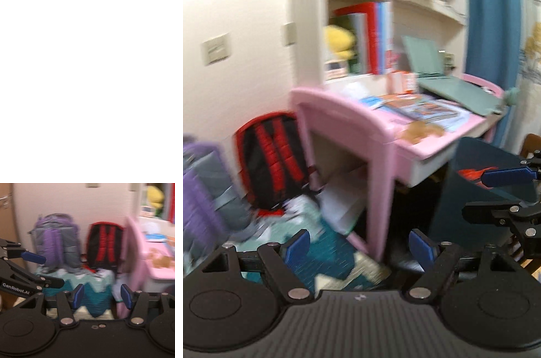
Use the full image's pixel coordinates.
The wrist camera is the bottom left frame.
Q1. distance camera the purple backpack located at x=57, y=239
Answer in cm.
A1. 68.8 centimetres

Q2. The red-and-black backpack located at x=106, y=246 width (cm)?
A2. 25.1 centimetres

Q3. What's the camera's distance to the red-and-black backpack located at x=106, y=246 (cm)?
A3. 82.5 centimetres

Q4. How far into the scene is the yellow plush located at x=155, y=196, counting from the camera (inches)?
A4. 22.1 inches

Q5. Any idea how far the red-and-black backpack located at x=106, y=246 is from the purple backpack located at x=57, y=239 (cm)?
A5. 33.8 centimetres

